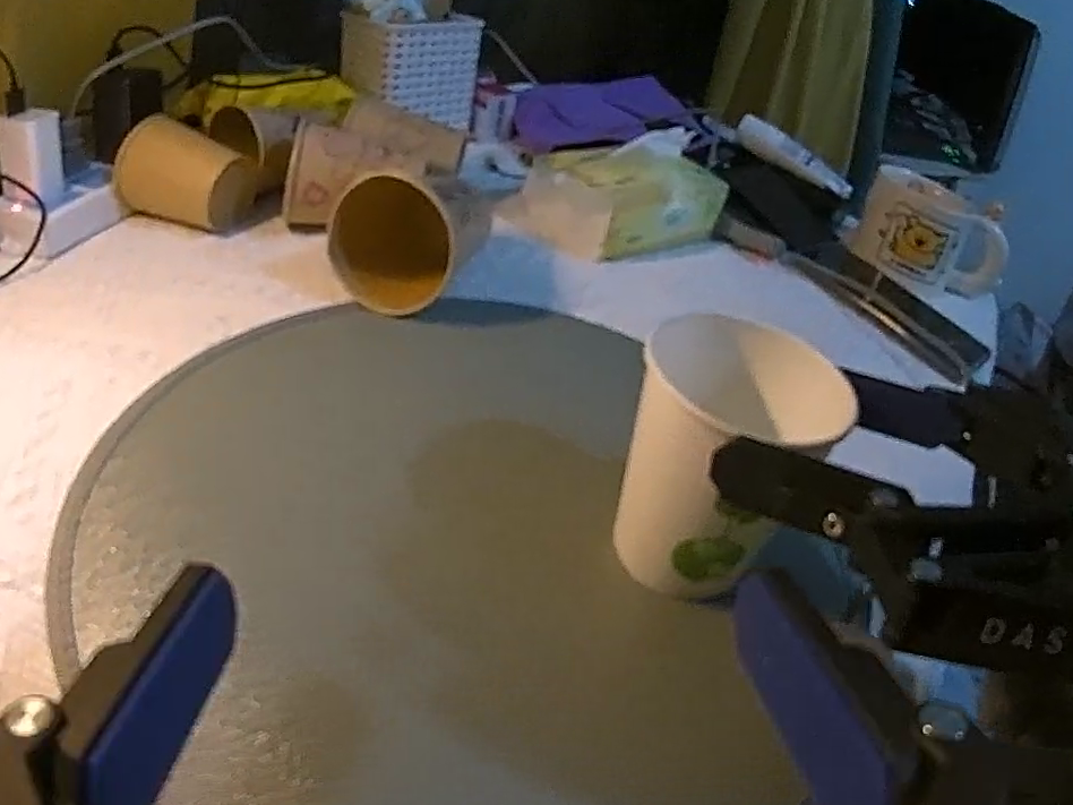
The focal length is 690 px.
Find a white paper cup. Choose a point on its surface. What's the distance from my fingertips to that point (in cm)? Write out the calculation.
Where the fingertips would meet: pixel (480, 572), depth ≈ 13.1 cm
White paper cup: pixel (720, 377), depth ≈ 23.7 cm
Forward = object depth - fingertip depth = 23.7 - 13.1 = 10.6 cm
Right of the fingertips ≈ 8.5 cm
Down from the fingertips ≈ -4.0 cm
Total distance = √(forward² + right² + down²) = √(10.6² + 8.5² + (-4.0)²) = 14.2 cm
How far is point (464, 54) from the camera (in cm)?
55.1
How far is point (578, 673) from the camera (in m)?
0.207
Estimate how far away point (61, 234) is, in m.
0.372
